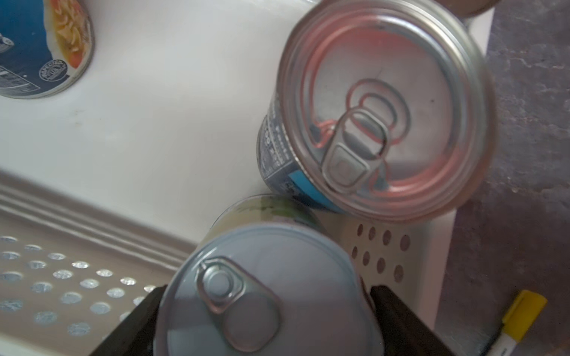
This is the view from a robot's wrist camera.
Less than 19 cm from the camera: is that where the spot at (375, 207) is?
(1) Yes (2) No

1

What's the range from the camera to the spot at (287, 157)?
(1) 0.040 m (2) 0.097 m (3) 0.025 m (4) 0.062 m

2

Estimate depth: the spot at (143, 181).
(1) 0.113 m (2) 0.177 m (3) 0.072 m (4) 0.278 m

2

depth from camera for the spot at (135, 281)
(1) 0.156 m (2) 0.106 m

1

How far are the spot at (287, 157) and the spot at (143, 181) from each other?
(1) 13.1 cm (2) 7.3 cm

1

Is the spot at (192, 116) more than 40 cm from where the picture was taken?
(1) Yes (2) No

2

